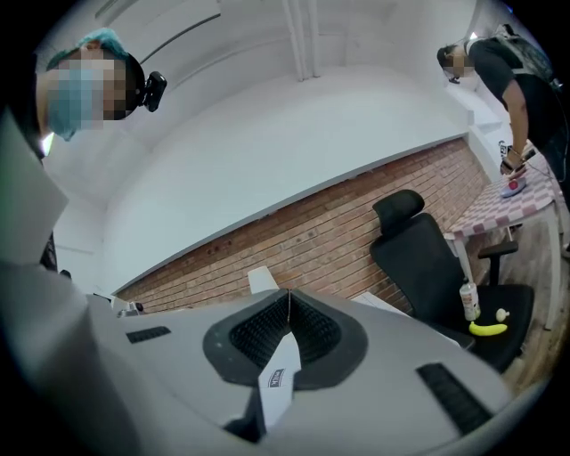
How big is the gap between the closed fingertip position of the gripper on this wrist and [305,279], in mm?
726

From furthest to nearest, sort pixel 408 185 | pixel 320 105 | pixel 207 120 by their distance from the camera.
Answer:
pixel 207 120
pixel 320 105
pixel 408 185

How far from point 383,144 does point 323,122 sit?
469 millimetres

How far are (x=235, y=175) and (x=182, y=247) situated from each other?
0.637 m

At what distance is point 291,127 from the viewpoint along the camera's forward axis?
0.896 meters

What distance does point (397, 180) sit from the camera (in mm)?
819

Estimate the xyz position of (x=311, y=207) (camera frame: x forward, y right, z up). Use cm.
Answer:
(87.1, 14.5, 11.1)

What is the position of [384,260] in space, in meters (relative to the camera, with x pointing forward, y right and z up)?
(0.609, 0.497, -0.186)

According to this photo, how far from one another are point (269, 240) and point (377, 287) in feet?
2.411

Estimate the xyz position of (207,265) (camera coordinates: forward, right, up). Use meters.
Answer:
(0.891, -0.603, -0.304)

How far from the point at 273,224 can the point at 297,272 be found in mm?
341

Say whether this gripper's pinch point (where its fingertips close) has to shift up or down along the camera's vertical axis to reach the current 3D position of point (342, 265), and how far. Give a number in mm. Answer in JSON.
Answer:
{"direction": "down", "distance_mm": 192}

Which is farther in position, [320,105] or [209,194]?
[320,105]

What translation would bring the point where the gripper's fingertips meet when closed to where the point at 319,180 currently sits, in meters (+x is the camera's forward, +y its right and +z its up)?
(0.651, 0.183, 0.314)

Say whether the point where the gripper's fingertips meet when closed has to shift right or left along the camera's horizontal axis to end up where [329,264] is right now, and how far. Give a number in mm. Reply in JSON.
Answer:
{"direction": "right", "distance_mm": 251}

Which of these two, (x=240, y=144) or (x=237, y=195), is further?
(x=240, y=144)

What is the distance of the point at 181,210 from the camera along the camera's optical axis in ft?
2.845

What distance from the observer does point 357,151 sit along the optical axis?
766 millimetres

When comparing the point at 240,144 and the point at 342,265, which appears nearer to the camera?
the point at 342,265

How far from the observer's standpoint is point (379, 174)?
850 millimetres

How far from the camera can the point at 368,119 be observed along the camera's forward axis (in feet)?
2.698

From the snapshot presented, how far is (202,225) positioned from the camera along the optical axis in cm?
81.0

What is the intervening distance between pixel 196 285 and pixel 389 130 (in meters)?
1.922

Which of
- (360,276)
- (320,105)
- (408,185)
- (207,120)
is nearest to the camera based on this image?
(360,276)

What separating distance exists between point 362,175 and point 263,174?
0.699m

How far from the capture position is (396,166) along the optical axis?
0.841 m

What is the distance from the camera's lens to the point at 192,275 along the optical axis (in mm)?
893
